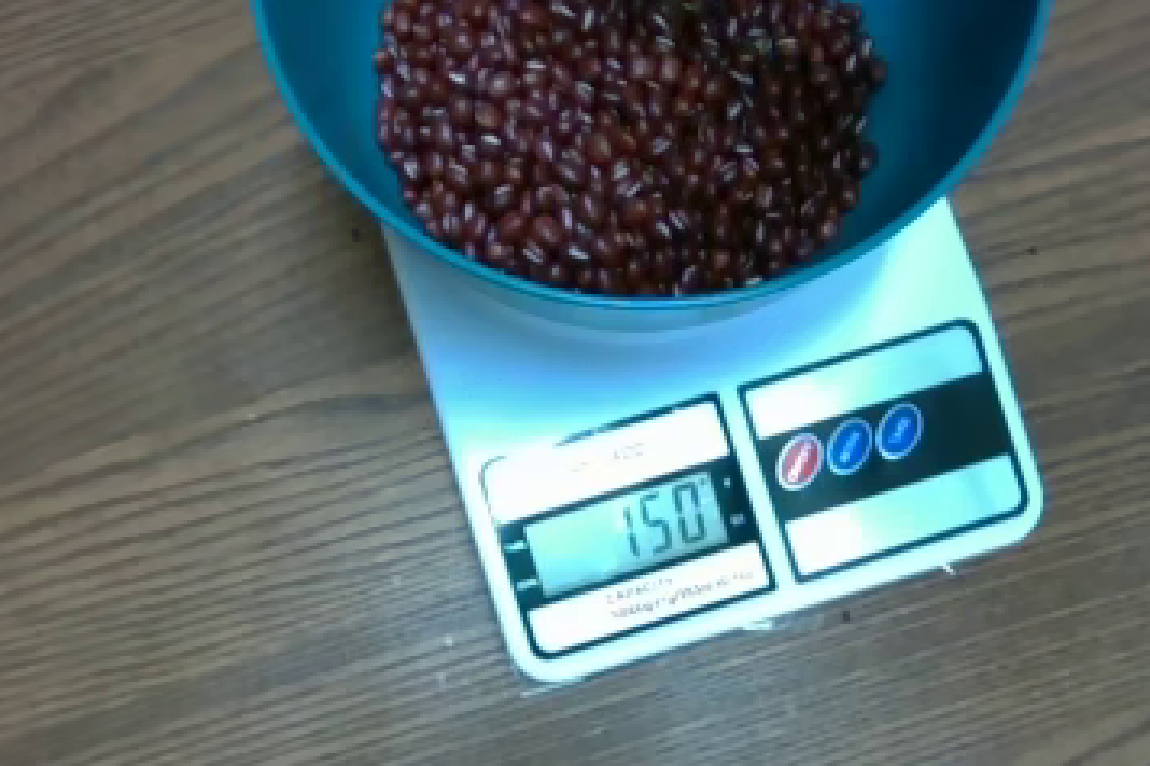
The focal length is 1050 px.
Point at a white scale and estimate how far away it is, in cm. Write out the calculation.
Location: (734, 463)
Edge pixels: (457, 466), (986, 305)
Apparent size = √((986 - 457)² + (466 - 305)²) = 553 px
True size ≈ 15.1 cm
Distance from the camera = focal length · true size / apparent size = 1050 · 15.1 / 553 = 28.7 cm
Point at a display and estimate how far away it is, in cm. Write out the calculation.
Location: (650, 525)
Edge pixels: (536, 561), (718, 504)
Apparent size = √((718 - 536)² + (561 - 504)²) = 191 px
True size ≈ 5.1 cm
Distance from the camera = focal length · true size / apparent size = 1050 · 5.1 / 191 = 28.0 cm
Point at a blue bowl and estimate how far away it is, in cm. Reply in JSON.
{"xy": [957, 17], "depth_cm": 23.5}
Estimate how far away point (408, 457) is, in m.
0.304
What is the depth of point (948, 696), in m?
0.293
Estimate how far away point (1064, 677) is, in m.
0.294
